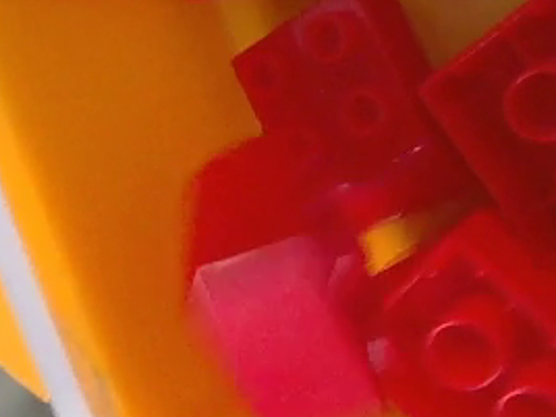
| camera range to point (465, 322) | 14.0 centimeters |
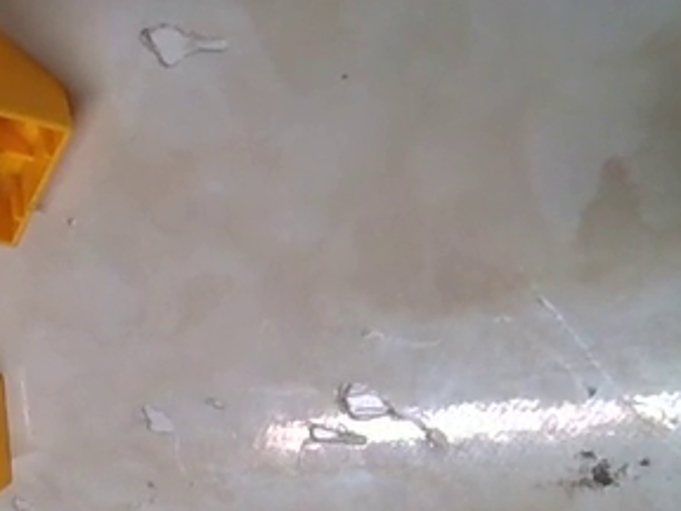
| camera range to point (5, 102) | 15.8 centimeters |
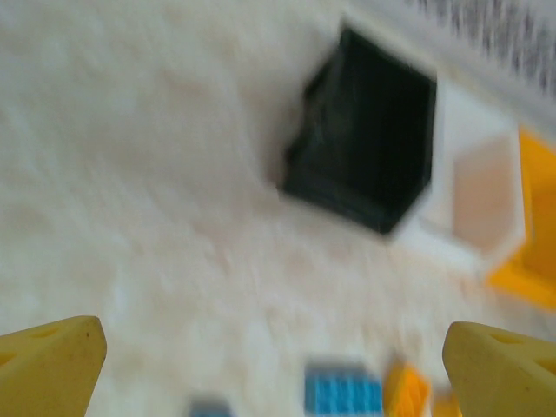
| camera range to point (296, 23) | 41.8 centimeters |
